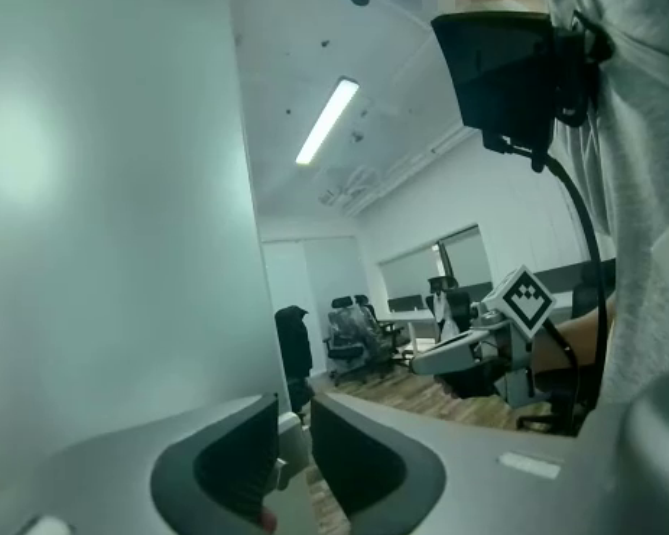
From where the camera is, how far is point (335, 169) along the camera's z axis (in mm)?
3328

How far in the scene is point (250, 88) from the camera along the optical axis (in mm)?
1770

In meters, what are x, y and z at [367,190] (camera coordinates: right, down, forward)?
(0.588, -1.327, 3.687)

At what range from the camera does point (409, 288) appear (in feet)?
11.43

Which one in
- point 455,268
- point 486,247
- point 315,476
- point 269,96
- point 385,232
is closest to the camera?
point 315,476

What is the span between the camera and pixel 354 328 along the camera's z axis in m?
2.96

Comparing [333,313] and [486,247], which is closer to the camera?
[486,247]

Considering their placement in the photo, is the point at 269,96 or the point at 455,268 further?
the point at 455,268

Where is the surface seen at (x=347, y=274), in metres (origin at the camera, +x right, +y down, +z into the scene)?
(0.229, 0.110, 3.777)

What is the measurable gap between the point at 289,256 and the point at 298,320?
1.81 meters

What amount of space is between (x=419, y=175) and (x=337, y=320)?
254.4 cm

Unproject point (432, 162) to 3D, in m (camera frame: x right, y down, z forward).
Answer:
(1.478, -1.543, 3.023)

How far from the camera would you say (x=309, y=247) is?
11.727 ft

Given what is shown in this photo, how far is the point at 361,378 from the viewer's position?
8.800 ft

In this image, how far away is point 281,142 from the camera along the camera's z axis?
2600 mm

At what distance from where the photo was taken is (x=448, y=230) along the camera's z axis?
9.580 feet

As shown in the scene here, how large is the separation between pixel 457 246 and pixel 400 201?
1169 millimetres

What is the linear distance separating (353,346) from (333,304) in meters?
0.75

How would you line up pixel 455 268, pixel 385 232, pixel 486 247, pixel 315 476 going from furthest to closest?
pixel 385 232, pixel 455 268, pixel 486 247, pixel 315 476

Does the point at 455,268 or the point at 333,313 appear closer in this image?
the point at 455,268

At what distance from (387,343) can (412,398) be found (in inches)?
33.89

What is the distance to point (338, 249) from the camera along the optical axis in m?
3.82

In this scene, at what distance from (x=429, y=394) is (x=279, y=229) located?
3.02 meters
